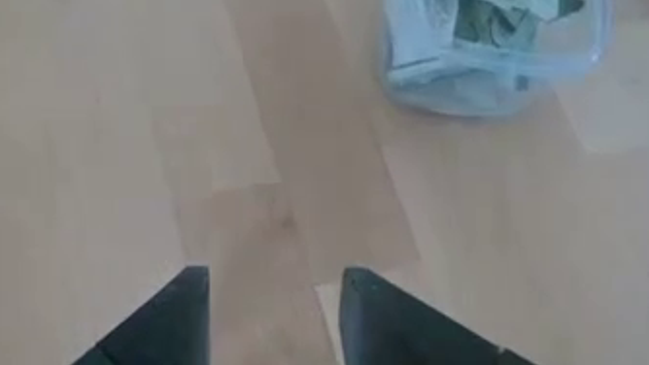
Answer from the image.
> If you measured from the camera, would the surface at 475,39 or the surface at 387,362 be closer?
The surface at 387,362.
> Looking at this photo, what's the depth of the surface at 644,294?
About 28.4cm.
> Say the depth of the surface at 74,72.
About 26.5cm.
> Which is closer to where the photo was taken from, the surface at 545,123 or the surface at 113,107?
The surface at 113,107.
